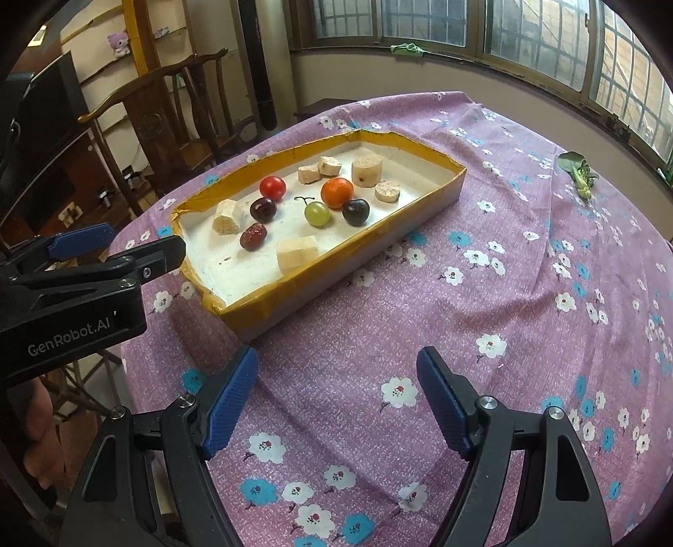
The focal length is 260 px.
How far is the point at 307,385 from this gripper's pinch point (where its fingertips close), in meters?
0.058

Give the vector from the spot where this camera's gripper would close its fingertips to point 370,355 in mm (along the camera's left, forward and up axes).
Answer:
(-25, 50, -17)

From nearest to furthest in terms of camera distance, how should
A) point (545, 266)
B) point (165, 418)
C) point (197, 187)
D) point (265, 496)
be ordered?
point (165, 418), point (265, 496), point (545, 266), point (197, 187)

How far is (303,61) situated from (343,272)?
2085 mm

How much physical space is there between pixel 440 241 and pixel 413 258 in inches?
1.52

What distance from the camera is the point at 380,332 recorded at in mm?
188

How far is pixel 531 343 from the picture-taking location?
0.168 meters

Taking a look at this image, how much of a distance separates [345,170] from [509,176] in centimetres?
26.0

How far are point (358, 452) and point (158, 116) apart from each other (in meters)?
1.002

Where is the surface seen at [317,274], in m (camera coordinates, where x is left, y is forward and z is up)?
(0.011, 0.180, 0.004)

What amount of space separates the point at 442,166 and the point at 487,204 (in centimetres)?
7.3

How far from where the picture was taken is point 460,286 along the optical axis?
0.674 feet

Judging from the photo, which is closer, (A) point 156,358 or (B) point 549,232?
(A) point 156,358

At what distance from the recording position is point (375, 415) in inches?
6.06

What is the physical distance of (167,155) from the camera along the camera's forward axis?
68.3cm

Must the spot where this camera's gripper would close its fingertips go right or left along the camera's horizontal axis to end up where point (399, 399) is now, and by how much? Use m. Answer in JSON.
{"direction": "right", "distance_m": 0.043}

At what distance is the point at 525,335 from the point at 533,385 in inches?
1.76

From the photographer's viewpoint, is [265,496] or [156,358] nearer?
[265,496]

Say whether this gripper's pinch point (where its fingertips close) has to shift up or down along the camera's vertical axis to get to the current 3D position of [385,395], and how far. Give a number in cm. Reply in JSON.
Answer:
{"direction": "down", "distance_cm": 4.1}

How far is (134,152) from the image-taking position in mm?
1242

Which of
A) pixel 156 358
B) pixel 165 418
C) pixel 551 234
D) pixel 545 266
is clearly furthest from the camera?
pixel 551 234

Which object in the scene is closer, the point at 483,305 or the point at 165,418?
the point at 165,418

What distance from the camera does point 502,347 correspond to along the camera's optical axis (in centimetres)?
16.9

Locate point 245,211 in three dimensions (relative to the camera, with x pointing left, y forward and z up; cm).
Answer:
(10.6, 28.6, 8.3)

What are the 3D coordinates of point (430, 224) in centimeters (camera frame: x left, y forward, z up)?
(-10.1, 25.3, 5.9)

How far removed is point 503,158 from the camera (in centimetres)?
34.9

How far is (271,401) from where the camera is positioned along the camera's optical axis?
0.538 feet
